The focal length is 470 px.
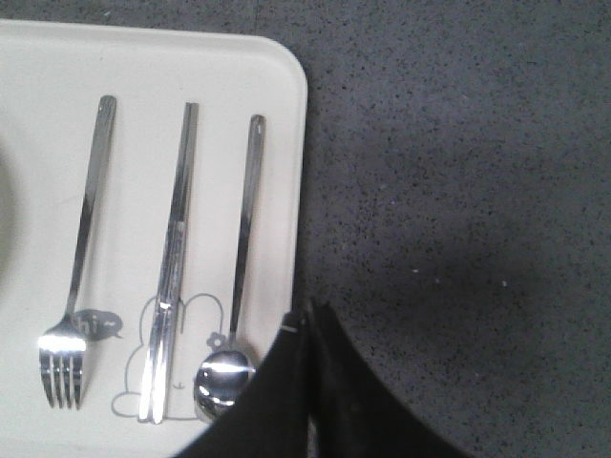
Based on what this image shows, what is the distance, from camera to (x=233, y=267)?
0.921ft

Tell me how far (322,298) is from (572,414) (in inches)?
6.18

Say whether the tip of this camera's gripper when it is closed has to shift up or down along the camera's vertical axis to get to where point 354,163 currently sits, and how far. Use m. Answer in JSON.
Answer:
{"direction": "up", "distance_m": 0.066}

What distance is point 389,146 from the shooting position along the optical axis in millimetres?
293

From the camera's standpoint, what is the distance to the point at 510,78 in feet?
0.985

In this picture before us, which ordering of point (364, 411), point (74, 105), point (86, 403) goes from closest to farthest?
point (364, 411), point (86, 403), point (74, 105)

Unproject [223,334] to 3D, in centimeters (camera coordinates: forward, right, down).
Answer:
(27.5, -4.6, 6.8)

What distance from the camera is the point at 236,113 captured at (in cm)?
29.3

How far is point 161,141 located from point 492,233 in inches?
8.24

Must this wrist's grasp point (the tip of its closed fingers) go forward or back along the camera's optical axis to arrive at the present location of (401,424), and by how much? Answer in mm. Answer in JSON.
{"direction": "back", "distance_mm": 48}

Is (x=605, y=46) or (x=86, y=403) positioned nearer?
(x=86, y=403)

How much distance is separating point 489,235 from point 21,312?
0.918 feet

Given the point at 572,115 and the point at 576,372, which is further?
the point at 572,115

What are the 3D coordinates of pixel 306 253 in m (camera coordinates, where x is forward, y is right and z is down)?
(0.284, 0.003, 0.021)

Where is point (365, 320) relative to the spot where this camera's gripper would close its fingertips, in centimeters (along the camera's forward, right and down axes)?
(16.2, 3.4, 2.8)

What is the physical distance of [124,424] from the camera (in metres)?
0.267

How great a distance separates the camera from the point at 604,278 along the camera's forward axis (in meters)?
0.283

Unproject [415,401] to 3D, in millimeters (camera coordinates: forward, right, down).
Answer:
(272, 65, 105)

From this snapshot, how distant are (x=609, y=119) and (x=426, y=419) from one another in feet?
0.708

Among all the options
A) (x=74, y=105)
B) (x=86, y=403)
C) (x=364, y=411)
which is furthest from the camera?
(x=74, y=105)

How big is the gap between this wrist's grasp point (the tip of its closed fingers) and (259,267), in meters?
0.166

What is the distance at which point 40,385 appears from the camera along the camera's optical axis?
270 millimetres

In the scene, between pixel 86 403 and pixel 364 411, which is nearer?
pixel 364 411

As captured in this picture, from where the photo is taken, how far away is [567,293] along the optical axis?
281 millimetres

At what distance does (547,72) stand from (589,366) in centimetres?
18.1

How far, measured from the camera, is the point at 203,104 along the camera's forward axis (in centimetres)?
29.4

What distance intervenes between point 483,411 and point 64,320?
0.243m
